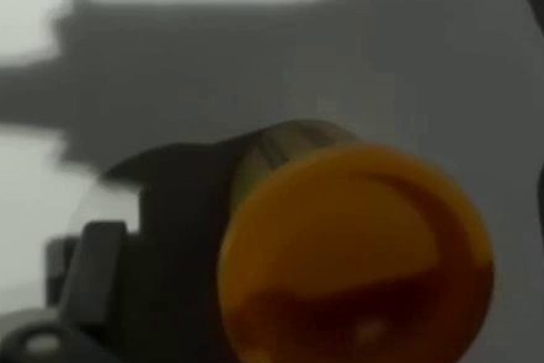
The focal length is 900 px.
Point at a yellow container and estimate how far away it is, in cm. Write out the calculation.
Location: (353, 249)
Edges: (228, 229), (481, 326)
Span in pixels = √((481 - 228)² + (326 - 229)²) = 271 px
Actual span ≈ 5.1 cm
Distance from the camera = focal length × actual span / span in pixels = 900 × 5.1 / 271 = 16.9 cm
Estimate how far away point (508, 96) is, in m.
0.218
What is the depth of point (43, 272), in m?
0.220
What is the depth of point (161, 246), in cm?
22.1
